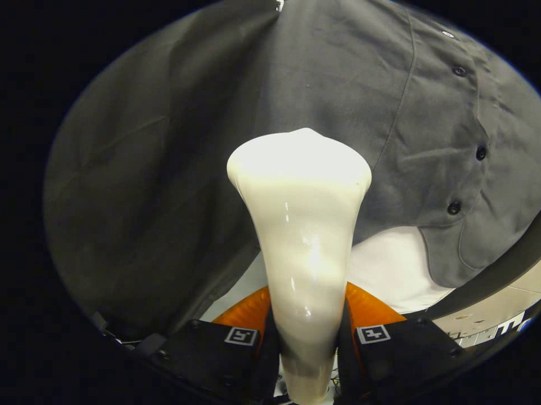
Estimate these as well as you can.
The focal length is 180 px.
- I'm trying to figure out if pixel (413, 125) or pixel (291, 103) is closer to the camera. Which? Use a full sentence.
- Between pixel (291, 103) and pixel (413, 125), the nearer to the camera turns out to be pixel (413, 125).
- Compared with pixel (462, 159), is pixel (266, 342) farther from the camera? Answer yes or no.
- no
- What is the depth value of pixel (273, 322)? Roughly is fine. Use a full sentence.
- The distance between the lens and pixel (273, 322) is 8cm.
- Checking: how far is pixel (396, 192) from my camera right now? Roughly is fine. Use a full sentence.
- The range from the camera to pixel (396, 192) is 16cm.
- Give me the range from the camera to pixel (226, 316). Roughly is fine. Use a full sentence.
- Pixel (226, 316) lies at roughly 9cm from the camera.
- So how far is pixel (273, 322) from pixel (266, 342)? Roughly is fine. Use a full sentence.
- The distance separating pixel (273, 322) and pixel (266, 342) is roughly 2cm.
